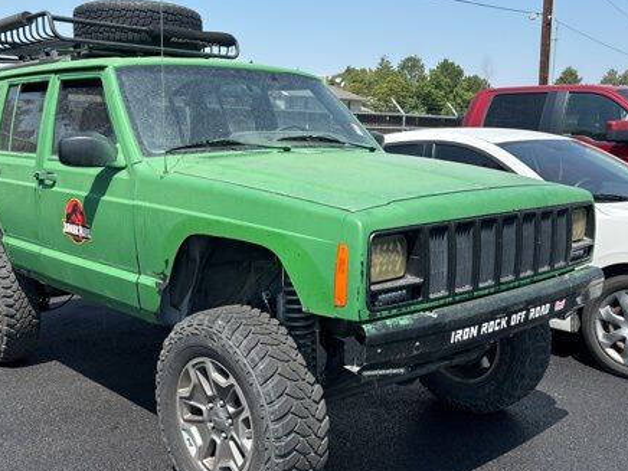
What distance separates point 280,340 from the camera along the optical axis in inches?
123

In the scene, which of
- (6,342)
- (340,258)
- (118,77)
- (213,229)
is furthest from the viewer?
(6,342)

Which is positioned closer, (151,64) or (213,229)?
(213,229)

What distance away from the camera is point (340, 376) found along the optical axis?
336cm

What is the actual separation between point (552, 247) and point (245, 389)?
165cm

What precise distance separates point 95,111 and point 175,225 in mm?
1077

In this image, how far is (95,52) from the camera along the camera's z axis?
16.4 feet

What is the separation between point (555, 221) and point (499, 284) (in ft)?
1.82

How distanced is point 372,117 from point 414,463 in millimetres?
12035

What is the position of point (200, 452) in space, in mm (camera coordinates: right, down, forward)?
(-517, 994, 3432)

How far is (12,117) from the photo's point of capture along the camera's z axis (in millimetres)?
5107

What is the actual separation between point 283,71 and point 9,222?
6.81 ft

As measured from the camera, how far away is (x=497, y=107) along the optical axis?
349 inches

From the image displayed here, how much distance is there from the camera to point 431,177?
354 centimetres

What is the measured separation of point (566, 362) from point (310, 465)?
3.12m

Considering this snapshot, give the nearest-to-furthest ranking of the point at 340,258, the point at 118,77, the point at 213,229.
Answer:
the point at 340,258 < the point at 213,229 < the point at 118,77

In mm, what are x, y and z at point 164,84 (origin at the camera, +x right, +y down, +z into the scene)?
(-804, -813, 4142)

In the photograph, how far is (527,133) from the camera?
21.4 feet

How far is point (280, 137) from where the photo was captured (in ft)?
13.8

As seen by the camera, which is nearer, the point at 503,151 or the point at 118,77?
the point at 118,77

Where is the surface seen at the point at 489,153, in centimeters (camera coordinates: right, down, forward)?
(137, -64, 601)

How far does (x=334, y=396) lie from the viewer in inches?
133

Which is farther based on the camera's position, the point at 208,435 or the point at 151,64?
the point at 151,64
